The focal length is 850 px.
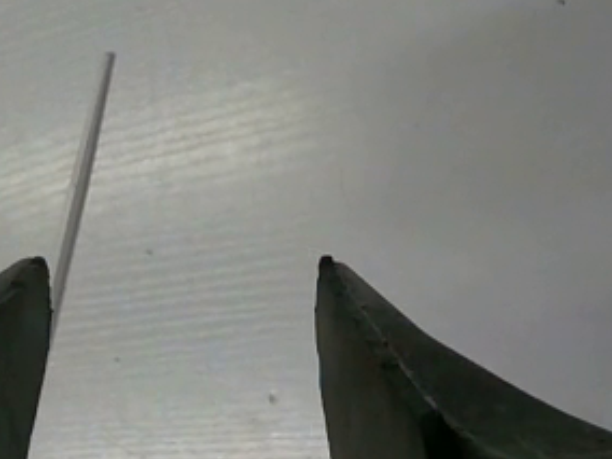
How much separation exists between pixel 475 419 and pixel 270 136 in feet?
0.72

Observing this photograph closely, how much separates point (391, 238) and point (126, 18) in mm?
126

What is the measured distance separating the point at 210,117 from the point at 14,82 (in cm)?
8.3

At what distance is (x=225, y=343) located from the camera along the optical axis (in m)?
0.30

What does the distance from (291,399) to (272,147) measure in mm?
87

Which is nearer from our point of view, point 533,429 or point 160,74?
point 533,429

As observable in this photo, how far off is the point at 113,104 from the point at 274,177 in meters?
0.07

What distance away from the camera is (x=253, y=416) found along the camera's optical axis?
30.0 cm

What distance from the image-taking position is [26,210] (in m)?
0.32

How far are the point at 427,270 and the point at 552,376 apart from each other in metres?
0.05

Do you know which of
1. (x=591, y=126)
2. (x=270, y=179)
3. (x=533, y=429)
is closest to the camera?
(x=533, y=429)

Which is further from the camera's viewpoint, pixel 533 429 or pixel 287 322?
pixel 287 322

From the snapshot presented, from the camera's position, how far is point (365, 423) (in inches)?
3.96

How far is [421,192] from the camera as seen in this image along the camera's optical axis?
28.4 centimetres

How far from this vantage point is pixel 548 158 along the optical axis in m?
0.28

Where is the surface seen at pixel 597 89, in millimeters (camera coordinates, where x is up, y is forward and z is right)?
(44, 271, 90)

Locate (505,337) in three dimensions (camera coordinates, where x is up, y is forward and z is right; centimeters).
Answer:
(-3.4, 28.0, 6.3)

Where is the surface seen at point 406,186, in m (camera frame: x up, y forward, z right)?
(0.015, 0.285, 0.032)

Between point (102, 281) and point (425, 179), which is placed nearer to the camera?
point (425, 179)

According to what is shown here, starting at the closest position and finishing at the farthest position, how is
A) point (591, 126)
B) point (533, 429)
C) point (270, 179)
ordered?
point (533, 429) < point (591, 126) < point (270, 179)

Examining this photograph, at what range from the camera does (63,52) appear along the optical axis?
0.31m

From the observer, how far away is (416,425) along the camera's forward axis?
0.08 metres

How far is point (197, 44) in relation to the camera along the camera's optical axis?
0.30m
